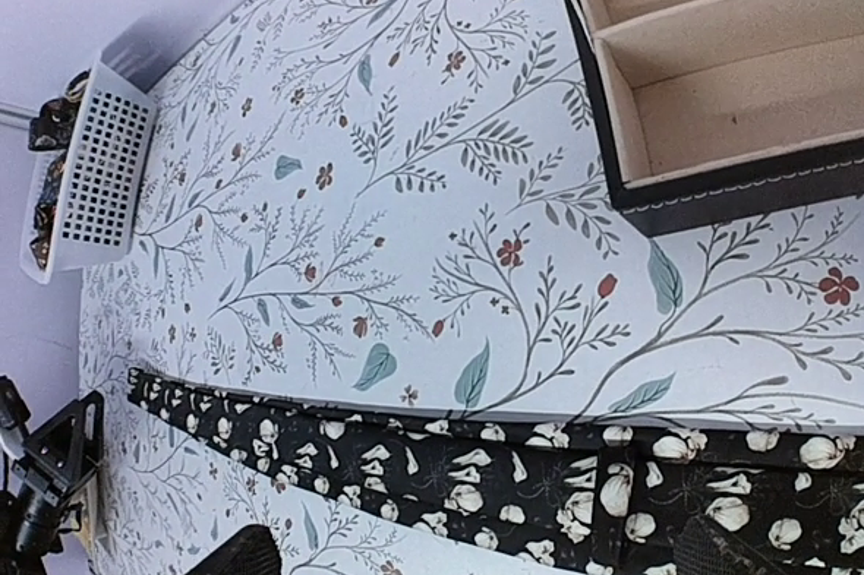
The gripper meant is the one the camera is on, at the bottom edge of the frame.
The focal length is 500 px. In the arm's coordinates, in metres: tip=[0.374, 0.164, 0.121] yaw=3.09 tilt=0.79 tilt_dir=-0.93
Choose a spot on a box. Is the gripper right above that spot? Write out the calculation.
Box: pixel (763, 78)
Where the gripper would land: (617, 463)
Gap right in the image ≈ 0.072 m
Gap up in the image ≈ 0.143 m
Image right, in the arm's axes = (cos(yaw), sin(yaw)) = (cos(3.09), sin(3.09)) = (-0.999, 0.052)
Image up, in the arm's axes = (-sin(yaw), cos(yaw)) = (-0.052, -0.999)
Move = gap right × image right + gap up × image up = 0.072 × (-0.999, 0.052) + 0.143 × (-0.052, -0.999) = (-0.079, -0.139) m
Target = tip + move = (0.374, 0.164) + (-0.079, -0.139) = (0.295, 0.025) m
Length of the move = √((-0.079)² + (-0.139)²) = 0.160 m
Lined up (within 0.02 m)? 0.160 ≥ 0.02, so no
